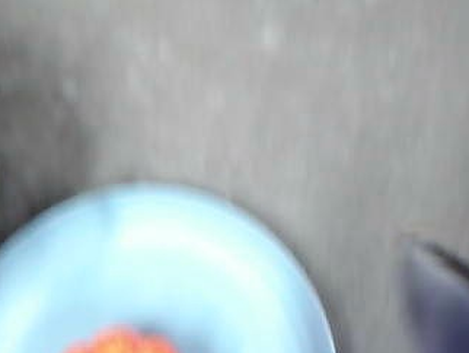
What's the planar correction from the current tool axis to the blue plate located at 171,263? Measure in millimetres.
11 mm to the left / 136 mm down
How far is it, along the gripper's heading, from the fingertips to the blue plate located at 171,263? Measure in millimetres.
203 mm
